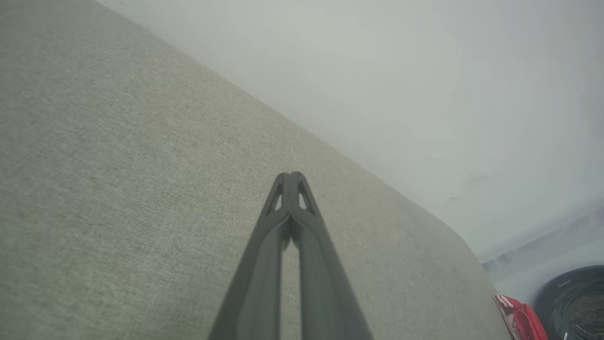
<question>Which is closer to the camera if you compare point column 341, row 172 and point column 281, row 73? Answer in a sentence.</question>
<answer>Between point column 341, row 172 and point column 281, row 73, the lens is nearest to point column 341, row 172.</answer>
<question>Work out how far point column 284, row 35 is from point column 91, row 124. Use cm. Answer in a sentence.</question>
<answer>As the crow flies, point column 284, row 35 to point column 91, row 124 is 44.2 centimetres.</answer>
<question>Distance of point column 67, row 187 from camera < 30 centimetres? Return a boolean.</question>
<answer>true</answer>
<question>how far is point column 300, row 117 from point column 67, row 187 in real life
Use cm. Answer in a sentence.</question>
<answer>The straight-line distance between point column 67, row 187 and point column 300, row 117 is 53.1 centimetres.</answer>
